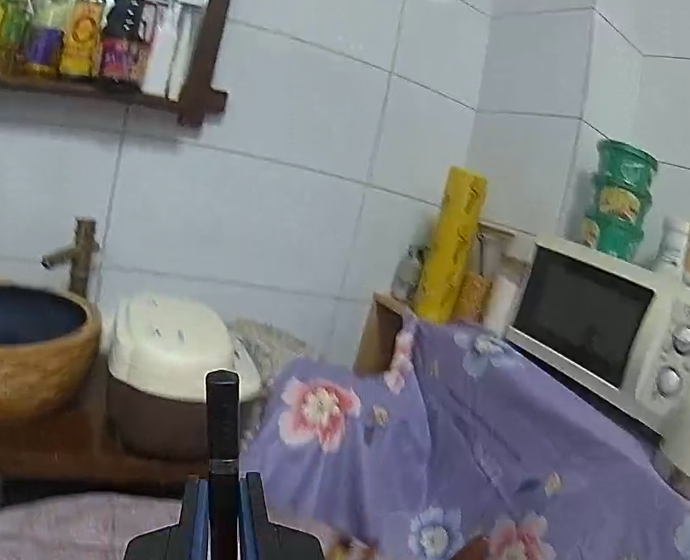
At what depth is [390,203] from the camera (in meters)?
1.351

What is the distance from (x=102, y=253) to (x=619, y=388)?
106.8 cm

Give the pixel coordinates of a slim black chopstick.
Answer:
(223, 458)

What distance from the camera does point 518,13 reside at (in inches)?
50.09

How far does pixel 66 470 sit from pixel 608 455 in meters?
0.842

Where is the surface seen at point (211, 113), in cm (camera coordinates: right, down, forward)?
(-27.4, -37.0, 108.3)

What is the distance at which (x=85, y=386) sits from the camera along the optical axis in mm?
847

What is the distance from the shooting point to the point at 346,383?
0.918m

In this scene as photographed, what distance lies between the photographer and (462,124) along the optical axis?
4.581ft

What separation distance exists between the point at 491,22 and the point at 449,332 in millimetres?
918

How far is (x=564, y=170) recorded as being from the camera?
1138 mm

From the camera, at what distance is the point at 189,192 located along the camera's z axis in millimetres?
1103

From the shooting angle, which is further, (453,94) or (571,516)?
(453,94)

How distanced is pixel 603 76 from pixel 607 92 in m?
0.041

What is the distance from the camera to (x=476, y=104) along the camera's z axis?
140.4 centimetres

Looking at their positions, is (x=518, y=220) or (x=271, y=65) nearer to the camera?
(x=271, y=65)

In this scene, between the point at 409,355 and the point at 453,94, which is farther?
the point at 453,94

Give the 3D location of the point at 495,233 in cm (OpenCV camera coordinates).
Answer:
(36.0, -11.5, 121.4)
